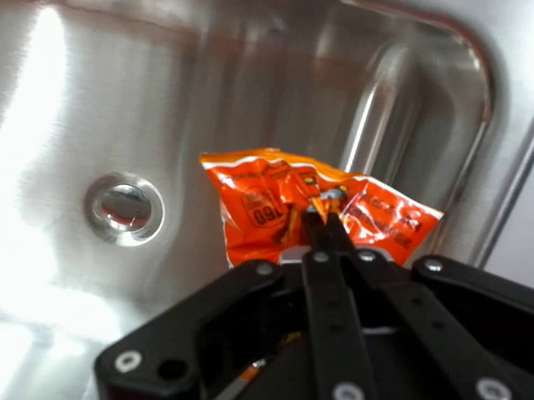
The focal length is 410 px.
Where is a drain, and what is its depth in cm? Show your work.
Location: (123, 199)
Edges: (85, 207), (164, 211)
Span in the image = √((164 − 85)² + (211 − 207)²) = 79 px
True span ≈ 6.7 cm
Distance = focal length × true span / span in the image = 410 × 6.7 / 79 = 34.8 cm
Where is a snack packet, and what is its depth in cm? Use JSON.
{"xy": [276, 185], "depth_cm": 17.0}
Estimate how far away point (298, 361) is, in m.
0.09
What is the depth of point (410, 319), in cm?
9.1
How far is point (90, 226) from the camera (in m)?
0.35
